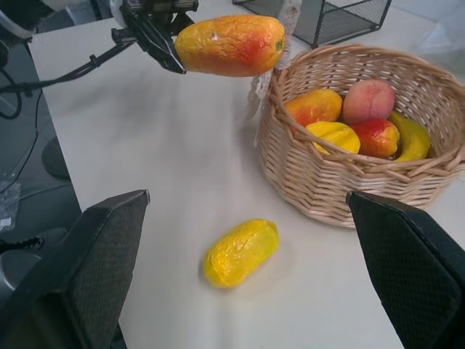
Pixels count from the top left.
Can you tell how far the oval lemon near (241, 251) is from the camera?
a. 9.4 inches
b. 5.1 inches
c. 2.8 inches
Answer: a
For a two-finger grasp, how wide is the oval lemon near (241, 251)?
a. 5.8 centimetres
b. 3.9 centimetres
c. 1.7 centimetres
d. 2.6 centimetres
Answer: b
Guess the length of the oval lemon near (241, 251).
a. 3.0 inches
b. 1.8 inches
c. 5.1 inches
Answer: a
